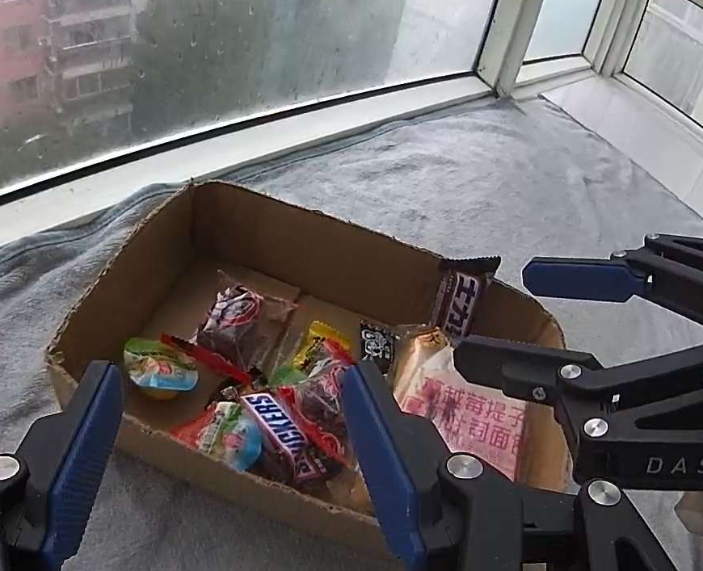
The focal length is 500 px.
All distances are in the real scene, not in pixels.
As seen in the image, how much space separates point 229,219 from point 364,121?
0.866ft

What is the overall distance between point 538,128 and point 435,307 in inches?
20.18

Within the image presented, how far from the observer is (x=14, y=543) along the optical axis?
0.178ft

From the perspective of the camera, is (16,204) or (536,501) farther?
(16,204)

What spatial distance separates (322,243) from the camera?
31.9 centimetres

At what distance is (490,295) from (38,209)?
0.321 metres

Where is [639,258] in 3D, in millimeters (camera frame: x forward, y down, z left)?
(191, -9, -128)

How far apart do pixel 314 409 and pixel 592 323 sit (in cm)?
29.5

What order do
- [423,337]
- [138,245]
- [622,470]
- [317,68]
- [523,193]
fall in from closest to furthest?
1. [622,470]
2. [138,245]
3. [423,337]
4. [317,68]
5. [523,193]

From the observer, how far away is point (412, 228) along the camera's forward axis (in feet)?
1.415

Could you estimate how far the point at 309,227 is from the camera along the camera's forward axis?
31.5 centimetres

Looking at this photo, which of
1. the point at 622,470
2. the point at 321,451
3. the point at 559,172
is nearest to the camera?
the point at 622,470

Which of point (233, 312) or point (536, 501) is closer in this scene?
point (536, 501)

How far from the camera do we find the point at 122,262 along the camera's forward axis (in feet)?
0.811

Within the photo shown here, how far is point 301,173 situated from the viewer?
44.9 centimetres

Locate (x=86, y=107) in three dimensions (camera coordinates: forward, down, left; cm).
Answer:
(30.6, -13.0, 18.9)

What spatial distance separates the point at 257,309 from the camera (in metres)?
0.273

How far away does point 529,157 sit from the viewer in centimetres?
60.8

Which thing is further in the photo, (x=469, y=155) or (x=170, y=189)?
(x=469, y=155)

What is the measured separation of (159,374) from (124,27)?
0.242 m

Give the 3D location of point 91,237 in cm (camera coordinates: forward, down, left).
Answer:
(31.6, -3.2, 18.3)

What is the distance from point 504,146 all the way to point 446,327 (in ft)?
1.260

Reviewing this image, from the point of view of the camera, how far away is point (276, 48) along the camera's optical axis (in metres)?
0.411
